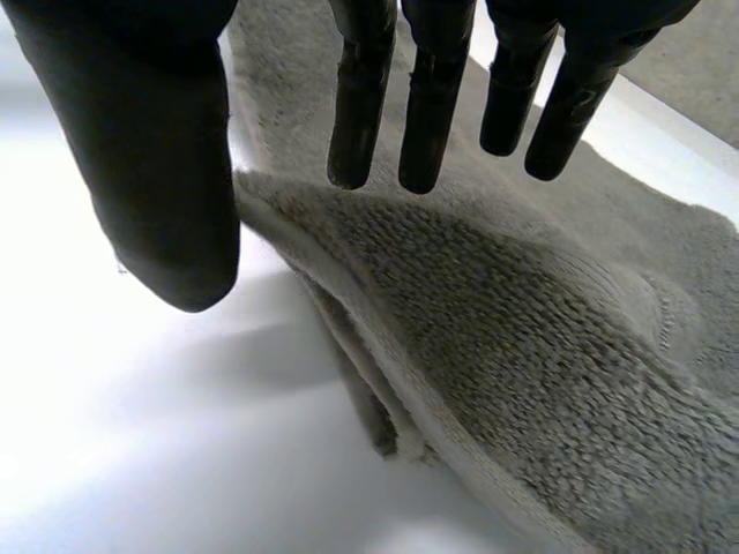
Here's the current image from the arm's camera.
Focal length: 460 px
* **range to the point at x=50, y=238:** 17.5 cm.
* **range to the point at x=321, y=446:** 15.3 cm.
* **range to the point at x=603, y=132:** 44.8 cm.
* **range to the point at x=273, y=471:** 14.8 cm.
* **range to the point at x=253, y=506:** 14.2 cm.
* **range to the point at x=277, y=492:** 14.5 cm.
